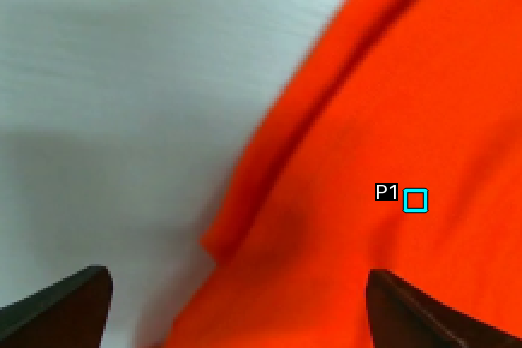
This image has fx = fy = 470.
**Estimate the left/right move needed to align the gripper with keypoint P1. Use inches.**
right by 3.0

